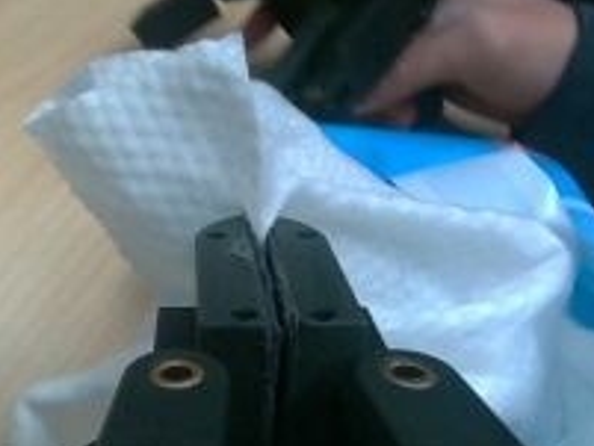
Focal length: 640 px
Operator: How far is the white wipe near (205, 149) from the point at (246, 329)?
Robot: 42 millimeters or so.
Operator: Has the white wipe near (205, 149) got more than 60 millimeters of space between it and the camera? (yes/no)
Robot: Yes
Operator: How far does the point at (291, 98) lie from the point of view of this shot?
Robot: About 240 millimeters.
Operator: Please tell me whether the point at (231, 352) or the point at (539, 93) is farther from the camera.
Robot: The point at (539, 93) is the more distant one.
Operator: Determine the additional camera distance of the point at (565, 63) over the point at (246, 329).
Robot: Something like 211 millimeters.
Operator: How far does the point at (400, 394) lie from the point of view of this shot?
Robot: Its depth is about 71 millimeters.
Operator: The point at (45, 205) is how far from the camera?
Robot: The camera is 233 millimeters from the point at (45, 205).
